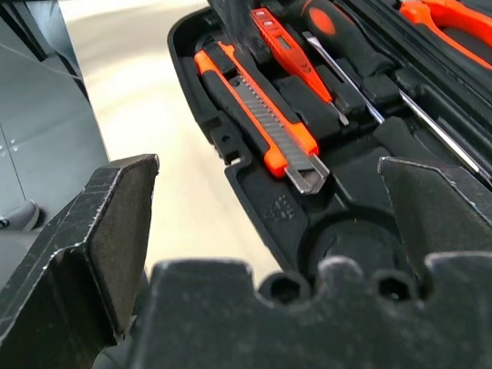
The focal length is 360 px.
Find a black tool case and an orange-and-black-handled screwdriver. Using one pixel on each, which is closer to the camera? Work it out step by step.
Black tool case: at (347, 220), depth ≈ 18.2 cm
Orange-and-black-handled screwdriver: at (333, 27), depth ≈ 25.3 cm
Comparison: 18.2 < 25.3
Closer to the camera: black tool case
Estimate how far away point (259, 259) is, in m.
0.184
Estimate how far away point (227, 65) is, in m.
0.240
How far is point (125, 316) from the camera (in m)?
0.069
